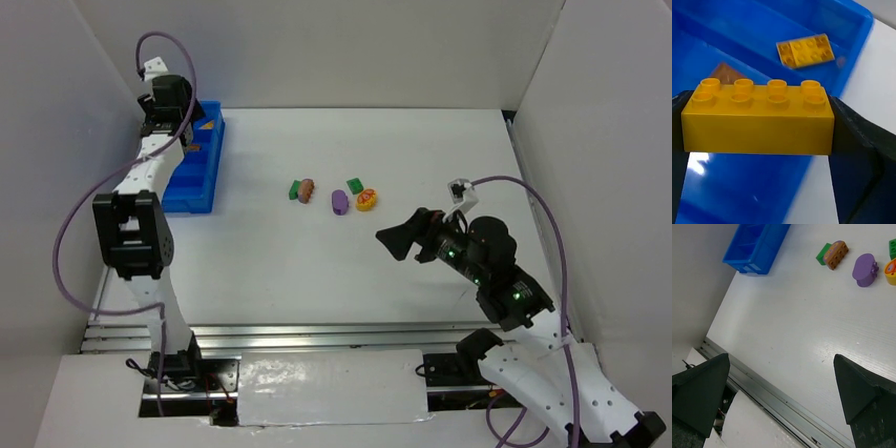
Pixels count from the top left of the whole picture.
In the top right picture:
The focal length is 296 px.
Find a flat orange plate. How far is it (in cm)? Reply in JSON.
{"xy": [805, 51], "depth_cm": 34.9}
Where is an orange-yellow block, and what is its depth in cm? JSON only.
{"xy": [758, 119], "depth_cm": 11.7}
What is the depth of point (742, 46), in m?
0.308
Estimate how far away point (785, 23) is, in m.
0.376
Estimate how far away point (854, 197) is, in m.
0.094
